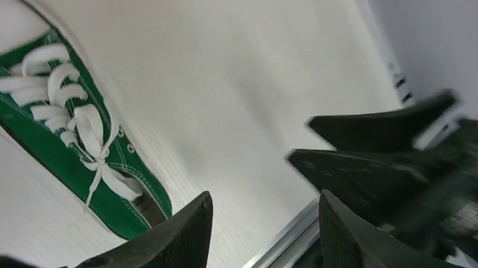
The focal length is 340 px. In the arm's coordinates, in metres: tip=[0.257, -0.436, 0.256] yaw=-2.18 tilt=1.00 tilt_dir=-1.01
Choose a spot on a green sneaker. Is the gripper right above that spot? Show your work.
Green sneaker: pixel (40, 92)
Going straight down, the gripper lands at: (154, 177)
Offset right in the picture ≈ -0.090 m
Offset up in the picture ≈ 0.070 m
Picture right, in the arm's axes = (cos(yaw), sin(yaw)) = (cos(-2.18), sin(-2.18)) = (-0.572, -0.820)
Picture up, in the arm's axes = (-sin(yaw), cos(yaw)) = (0.820, -0.572)
Move = offset right × picture right + offset up × picture up = -0.090 × (-0.572, -0.820) + 0.070 × (0.820, -0.572) = (0.109, 0.034) m
Target = tip + move = (0.257, -0.436) + (0.109, 0.034) = (0.366, -0.402) m
Length of the move = √(0.109² + 0.034²) = 0.114 m
Lined up (within 0.02 m)? 0.114 ≥ 0.02, so no
